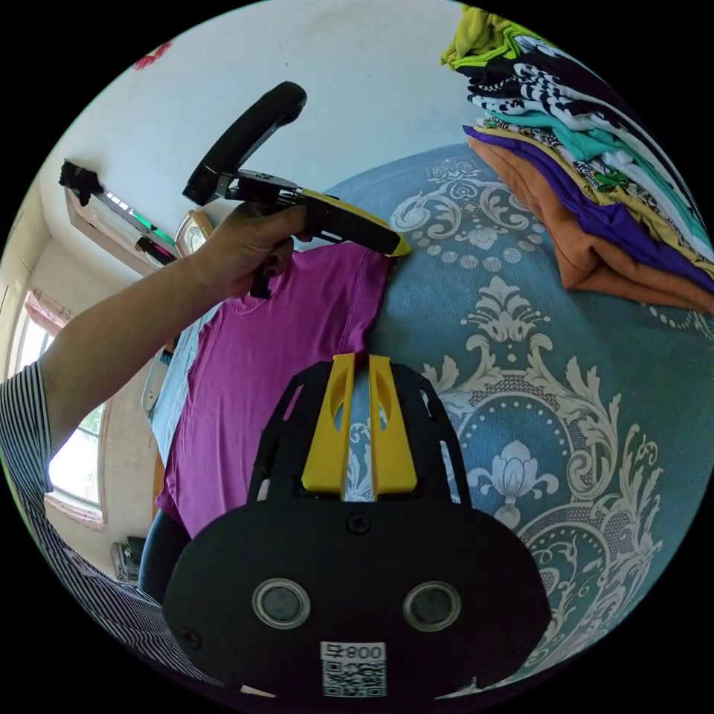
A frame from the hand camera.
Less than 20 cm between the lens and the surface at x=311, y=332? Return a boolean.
false
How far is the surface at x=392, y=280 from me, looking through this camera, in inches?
14 in
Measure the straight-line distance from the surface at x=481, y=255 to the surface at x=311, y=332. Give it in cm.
33 cm
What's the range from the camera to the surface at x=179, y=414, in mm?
753 mm
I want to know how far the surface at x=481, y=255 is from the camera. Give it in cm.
27 cm
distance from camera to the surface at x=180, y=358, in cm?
111 cm
